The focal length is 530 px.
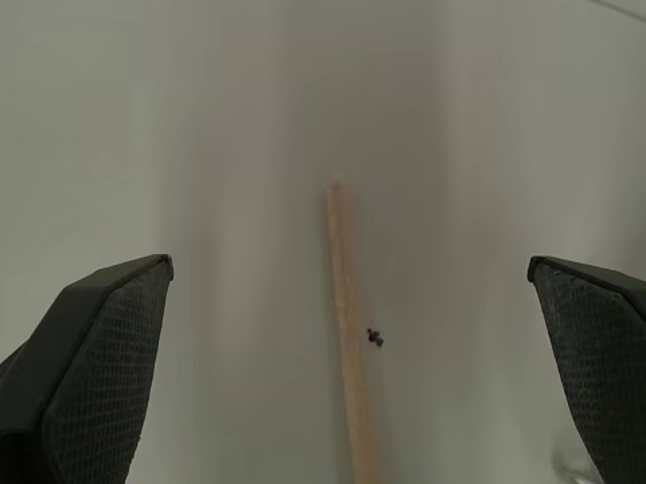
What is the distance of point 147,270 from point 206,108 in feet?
0.230

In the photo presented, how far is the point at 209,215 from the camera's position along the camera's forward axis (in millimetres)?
141

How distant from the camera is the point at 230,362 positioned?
12.9cm

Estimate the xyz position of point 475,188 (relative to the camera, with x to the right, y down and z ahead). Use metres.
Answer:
(0.046, -0.016, 0.164)

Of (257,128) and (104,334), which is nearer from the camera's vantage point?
(104,334)

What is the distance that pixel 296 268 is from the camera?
5.60 inches

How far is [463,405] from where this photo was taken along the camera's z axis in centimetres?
13.8

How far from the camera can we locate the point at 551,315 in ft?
0.321

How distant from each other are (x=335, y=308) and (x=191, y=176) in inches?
2.05

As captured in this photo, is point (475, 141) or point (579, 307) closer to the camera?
point (579, 307)

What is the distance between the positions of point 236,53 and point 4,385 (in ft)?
0.390

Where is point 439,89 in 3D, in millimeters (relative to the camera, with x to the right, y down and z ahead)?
(37, -49, 172)

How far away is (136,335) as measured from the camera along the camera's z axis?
0.268 ft

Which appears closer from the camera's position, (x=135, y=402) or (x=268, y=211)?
(x=135, y=402)

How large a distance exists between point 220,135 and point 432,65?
76 mm

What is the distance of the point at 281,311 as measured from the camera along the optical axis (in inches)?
5.43

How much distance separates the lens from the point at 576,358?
8.8 cm

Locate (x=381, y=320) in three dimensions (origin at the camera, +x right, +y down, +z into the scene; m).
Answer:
(0.015, 0.021, 0.142)

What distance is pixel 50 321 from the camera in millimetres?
68

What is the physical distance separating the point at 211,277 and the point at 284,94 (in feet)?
0.191
